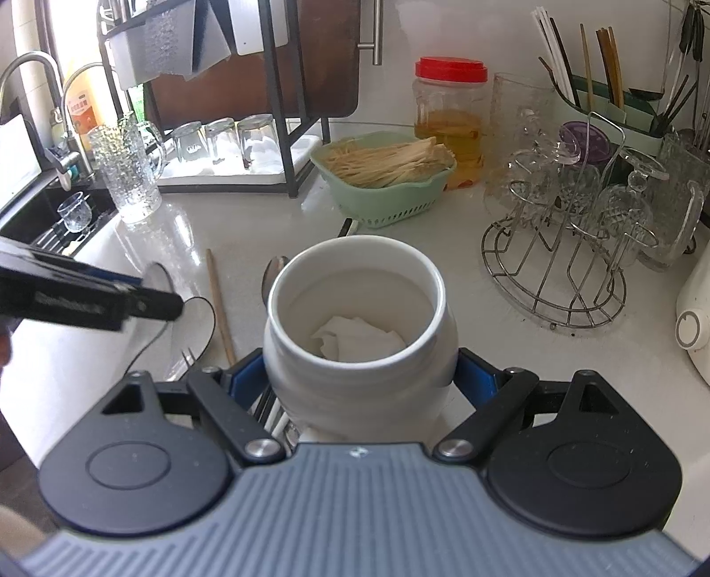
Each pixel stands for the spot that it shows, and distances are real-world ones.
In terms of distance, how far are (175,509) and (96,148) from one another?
49.2 centimetres

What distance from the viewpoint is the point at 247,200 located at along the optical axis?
0.410 m

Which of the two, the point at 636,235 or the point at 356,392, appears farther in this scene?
the point at 636,235

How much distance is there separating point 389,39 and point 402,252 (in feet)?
1.313

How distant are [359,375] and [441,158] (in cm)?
26.6

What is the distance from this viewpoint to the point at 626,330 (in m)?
0.230

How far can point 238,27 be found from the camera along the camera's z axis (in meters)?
0.270

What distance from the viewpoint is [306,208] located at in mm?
387

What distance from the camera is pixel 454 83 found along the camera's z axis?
322 millimetres

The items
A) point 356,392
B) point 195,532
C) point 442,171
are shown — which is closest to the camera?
point 195,532

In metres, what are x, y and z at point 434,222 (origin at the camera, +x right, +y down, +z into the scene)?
(0.082, -0.056, 0.354)

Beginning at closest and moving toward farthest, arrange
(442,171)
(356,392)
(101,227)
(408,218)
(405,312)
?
(356,392) < (405,312) < (442,171) < (408,218) < (101,227)

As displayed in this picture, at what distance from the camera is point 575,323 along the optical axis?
24.4cm

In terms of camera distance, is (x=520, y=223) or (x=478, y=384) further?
(x=520, y=223)

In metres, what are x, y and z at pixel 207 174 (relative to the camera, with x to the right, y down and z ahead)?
(-0.240, -0.155, 0.457)

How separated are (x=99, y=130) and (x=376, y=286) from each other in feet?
1.501

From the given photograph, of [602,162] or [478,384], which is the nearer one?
[478,384]

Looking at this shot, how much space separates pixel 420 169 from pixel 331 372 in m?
0.246

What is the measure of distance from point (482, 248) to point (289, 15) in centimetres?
35.3

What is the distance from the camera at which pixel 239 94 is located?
40.8 centimetres

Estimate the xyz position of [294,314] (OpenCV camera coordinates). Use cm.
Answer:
(-2.6, 1.6, 12.6)

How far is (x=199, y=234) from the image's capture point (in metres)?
0.364

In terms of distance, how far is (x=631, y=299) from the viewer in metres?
0.255
